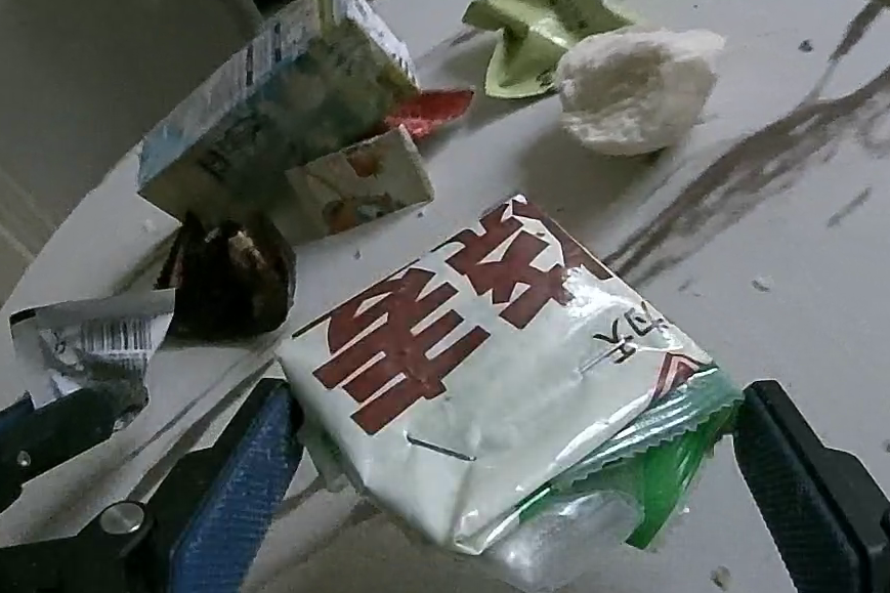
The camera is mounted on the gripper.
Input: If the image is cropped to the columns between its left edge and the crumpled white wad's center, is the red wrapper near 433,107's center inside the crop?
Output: yes
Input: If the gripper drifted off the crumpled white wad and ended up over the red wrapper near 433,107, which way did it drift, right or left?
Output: left
